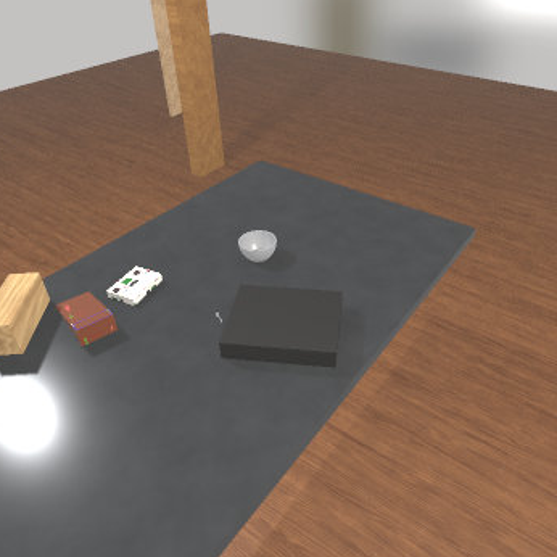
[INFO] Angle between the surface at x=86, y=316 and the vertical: 76 deg
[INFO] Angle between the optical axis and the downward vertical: 52 deg
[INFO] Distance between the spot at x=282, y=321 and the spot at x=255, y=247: 0.311 metres
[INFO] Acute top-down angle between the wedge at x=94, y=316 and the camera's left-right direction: 53 deg
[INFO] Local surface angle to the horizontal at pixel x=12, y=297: 0 deg
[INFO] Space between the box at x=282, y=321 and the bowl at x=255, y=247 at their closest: 0.116 metres
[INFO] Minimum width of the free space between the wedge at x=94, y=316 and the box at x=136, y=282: 0.025 metres
